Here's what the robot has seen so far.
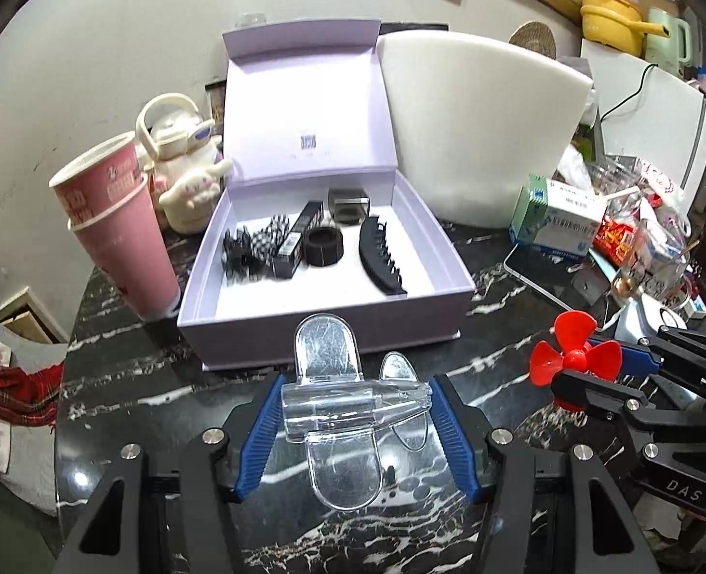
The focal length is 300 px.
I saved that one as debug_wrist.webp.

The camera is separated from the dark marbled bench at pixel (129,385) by 20.3 cm.
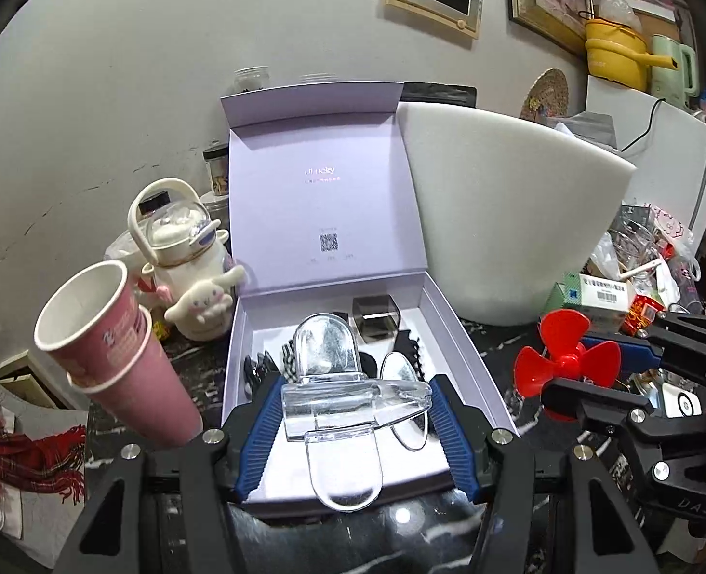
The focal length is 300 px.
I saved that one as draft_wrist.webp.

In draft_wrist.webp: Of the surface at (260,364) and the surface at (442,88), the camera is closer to the surface at (260,364).
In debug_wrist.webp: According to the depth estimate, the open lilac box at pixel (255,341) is 20.5 cm from the camera.
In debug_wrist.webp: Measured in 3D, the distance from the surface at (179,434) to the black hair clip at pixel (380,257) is 24.0 cm.
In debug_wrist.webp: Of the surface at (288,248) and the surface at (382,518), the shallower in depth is the surface at (382,518).
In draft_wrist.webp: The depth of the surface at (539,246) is 27.7 cm.
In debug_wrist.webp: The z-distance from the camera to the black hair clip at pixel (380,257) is 28.8 cm.
